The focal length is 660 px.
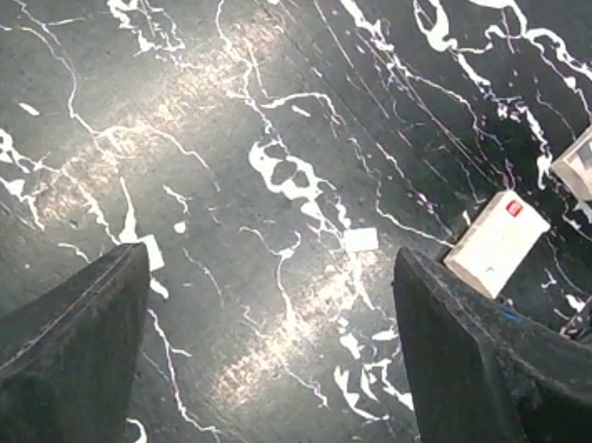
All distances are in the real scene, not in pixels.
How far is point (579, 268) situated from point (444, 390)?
1.068 feet

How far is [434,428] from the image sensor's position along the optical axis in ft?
0.377

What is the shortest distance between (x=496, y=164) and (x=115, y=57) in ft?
0.737

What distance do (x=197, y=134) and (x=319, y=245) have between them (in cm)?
8.8

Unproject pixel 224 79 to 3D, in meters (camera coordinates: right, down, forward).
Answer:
(-0.039, -0.077, 0.346)

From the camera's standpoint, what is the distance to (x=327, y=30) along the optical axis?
0.364 m

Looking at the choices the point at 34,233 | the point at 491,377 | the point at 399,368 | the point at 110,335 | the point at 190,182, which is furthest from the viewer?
the point at 399,368

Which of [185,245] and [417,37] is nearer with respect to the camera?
[185,245]

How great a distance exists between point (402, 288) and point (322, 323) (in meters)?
0.218

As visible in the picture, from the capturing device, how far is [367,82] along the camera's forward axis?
0.369m

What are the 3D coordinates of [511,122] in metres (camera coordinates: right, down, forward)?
(0.129, -0.060, 0.392)

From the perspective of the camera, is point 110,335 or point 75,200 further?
point 75,200

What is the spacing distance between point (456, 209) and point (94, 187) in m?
0.201

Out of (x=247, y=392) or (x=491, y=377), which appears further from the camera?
(x=247, y=392)

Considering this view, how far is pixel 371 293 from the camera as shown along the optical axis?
1.187 feet

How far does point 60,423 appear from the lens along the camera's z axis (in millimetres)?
91

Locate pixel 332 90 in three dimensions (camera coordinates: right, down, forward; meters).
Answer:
(0.020, -0.073, 0.363)

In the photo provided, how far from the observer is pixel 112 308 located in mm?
118

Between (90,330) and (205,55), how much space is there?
0.263 metres

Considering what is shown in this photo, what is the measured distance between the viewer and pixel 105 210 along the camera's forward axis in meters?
0.326

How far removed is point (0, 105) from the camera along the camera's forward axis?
315 mm

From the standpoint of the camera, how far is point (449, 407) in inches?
4.12

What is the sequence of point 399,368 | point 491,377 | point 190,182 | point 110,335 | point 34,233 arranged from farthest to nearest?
point 399,368
point 190,182
point 34,233
point 110,335
point 491,377
